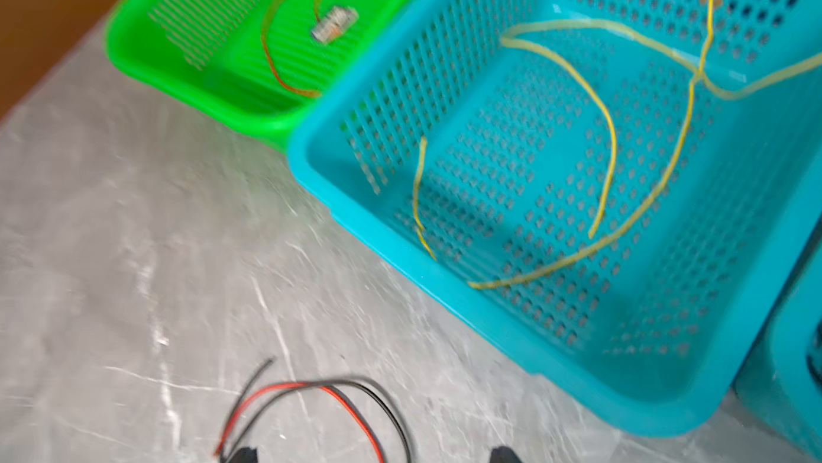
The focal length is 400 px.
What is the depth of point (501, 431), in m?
0.274
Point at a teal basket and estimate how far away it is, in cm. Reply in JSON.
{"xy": [635, 328], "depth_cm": 25.3}
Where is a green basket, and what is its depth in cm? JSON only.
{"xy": [185, 42], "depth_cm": 43.5}
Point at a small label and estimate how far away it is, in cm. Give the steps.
Position in the image: (339, 18)
Edge pixels: (318, 41), (350, 7)
Apparent span = sqrt((350 - 318)^2 + (41 - 7)^2) = 47 px
Actual span ≈ 5.5 cm
Depth = focal length * actual span / apparent span = 400 * 5.5 / 47 = 46.8 cm
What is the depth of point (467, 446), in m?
0.274
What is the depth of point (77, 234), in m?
0.417
